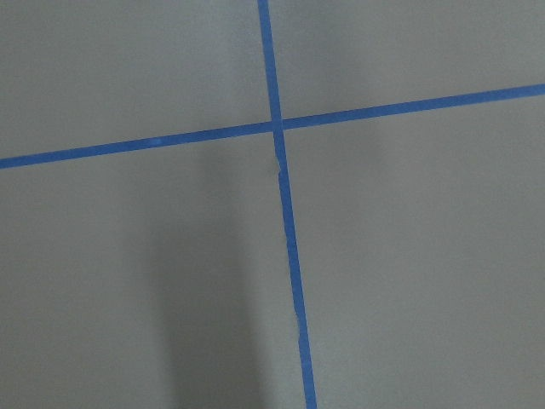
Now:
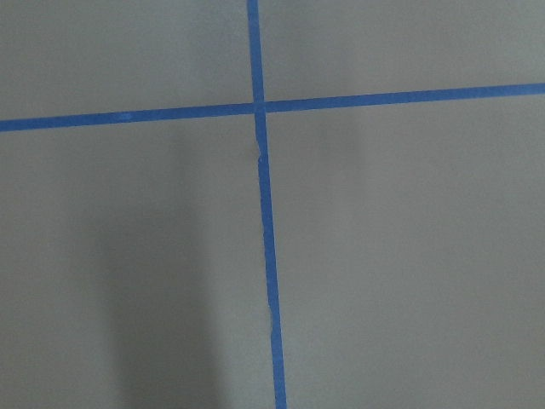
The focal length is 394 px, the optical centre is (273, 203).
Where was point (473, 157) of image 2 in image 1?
[490, 159]
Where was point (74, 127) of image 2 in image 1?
[111, 154]
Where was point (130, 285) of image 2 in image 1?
[166, 296]
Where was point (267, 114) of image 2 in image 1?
[285, 131]
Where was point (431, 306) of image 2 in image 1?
[456, 309]
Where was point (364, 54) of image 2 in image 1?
[374, 67]
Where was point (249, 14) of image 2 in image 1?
[264, 39]
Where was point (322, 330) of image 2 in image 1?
[348, 335]
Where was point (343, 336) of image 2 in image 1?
[369, 341]
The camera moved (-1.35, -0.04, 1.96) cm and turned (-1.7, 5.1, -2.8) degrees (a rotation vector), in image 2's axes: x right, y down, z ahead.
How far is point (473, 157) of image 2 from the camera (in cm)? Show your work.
Same point in image 1: (490, 159)
Lens distortion: small
Without the rotation = (490, 159) rotated by (1.7, -5.1, 2.8) degrees = (449, 159)
Shift in x = 449 - 473 = -24 px
Pixels from centre = 449 - 273 = 176 px
Depth = (focal length * move right - pixels from centre * move ahead) / shift = (394 * (-1.35) - 176 * 1.96) / (-24) = (-531.9 - 344.96) / (-24) = -876.86 / (-24) = 36.5 cm
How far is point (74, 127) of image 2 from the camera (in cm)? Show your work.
Same point in image 1: (111, 154)
Lens distortion: small
Without the rotation = (111, 154) rotated by (1.7, -5.1, 2.8) degrees = (71, 131)
Shift in y = 131 - 127 = 4 px, too small to triangulate
Depth ≈ 35.1 cm
